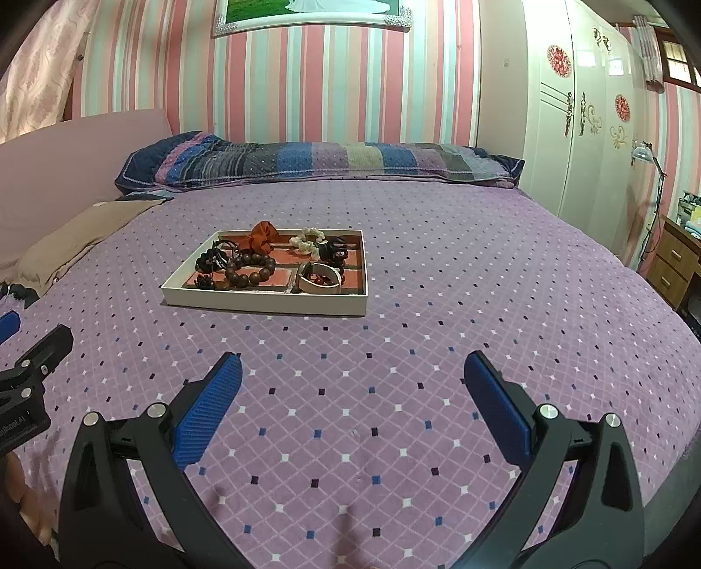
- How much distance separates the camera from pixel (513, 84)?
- It's about 1074 mm away.
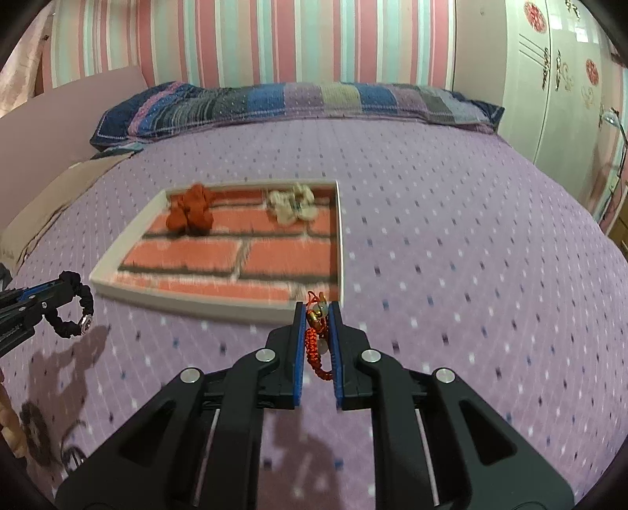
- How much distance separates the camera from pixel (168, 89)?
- It's about 1106 mm away.
